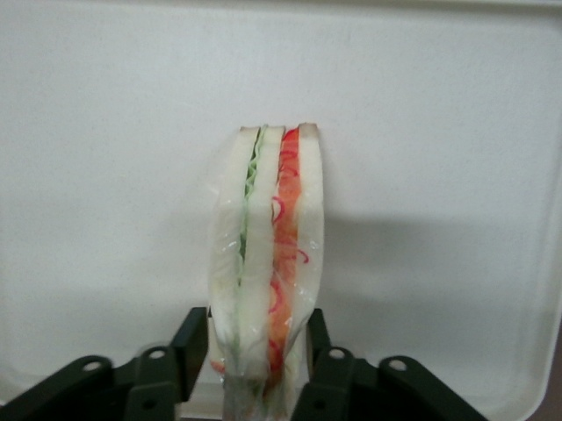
In the tool frame, the wrapped sandwich is offset from the fingertips by 0.005m to the right, 0.042m up and 0.013m back.
In the tool frame, the tray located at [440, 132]'s up/down displacement from the approach line is 0.094m up.
Relative to the camera, the tray sits at a depth of 0.202m.
